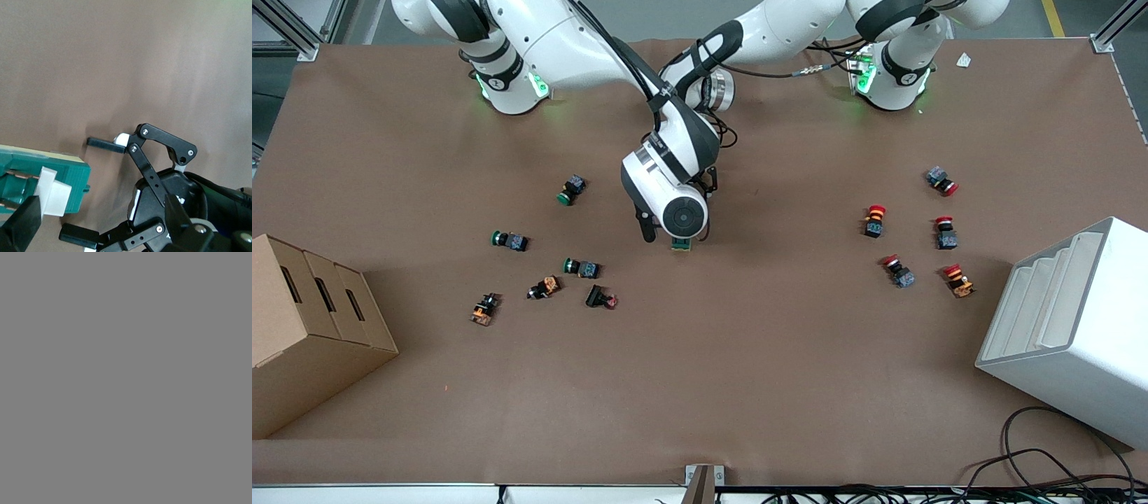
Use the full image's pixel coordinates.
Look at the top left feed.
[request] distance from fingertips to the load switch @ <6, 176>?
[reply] about 2.8 inches
